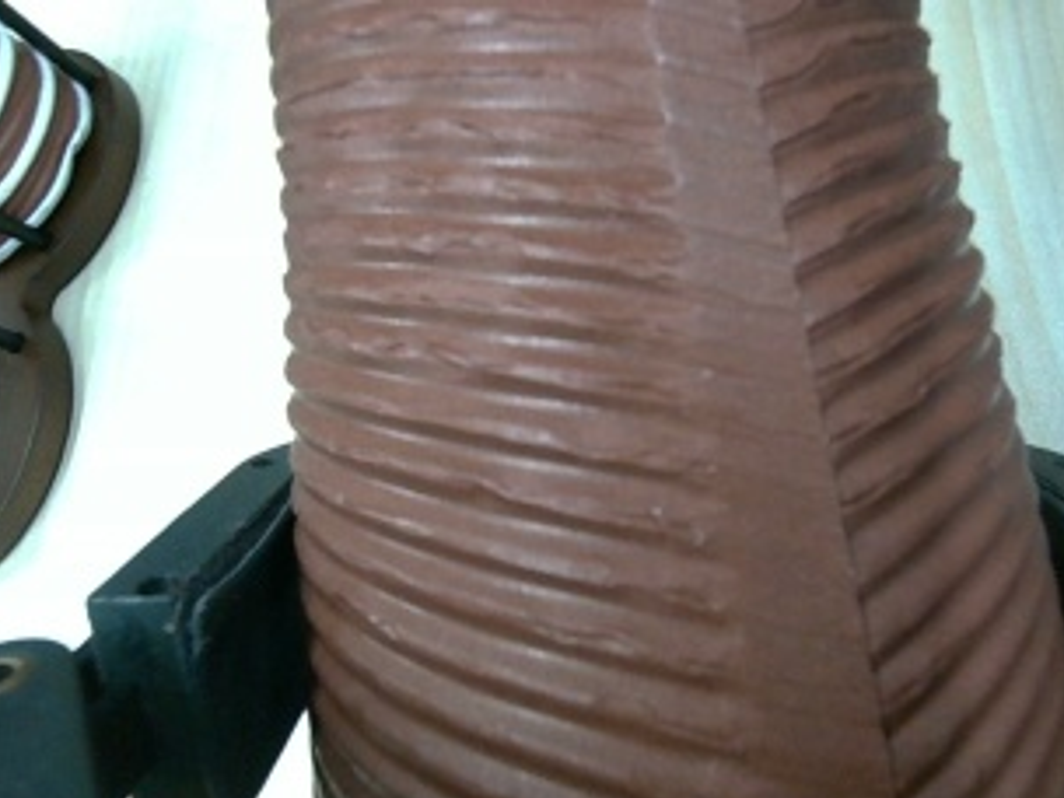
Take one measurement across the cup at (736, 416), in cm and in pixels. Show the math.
True size: about 6.4 cm
Endpoints: (295, 441), (1008, 401)
Size in pixels = sqrt((1008 - 295)^2 + (441 - 401)^2) = 714 px
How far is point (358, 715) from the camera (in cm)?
6.3
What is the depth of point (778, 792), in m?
0.051
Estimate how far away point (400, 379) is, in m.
0.060
